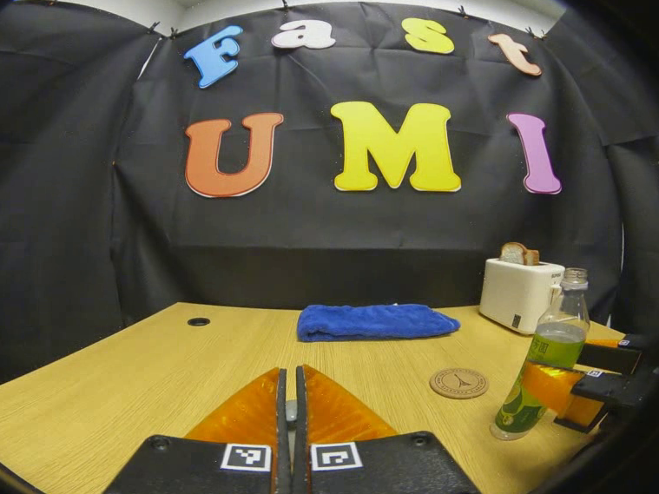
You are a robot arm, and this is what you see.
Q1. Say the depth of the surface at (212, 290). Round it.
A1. 70 centimeters.

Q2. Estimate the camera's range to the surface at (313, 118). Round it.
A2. 69 centimeters.

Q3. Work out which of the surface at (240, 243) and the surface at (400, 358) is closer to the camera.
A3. The surface at (400, 358).

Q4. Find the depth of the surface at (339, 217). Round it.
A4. 68 centimeters.

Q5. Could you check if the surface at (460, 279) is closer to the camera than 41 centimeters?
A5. No.

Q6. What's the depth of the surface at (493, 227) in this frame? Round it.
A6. 64 centimeters.

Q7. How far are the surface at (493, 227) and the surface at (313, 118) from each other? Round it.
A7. 59 centimeters.

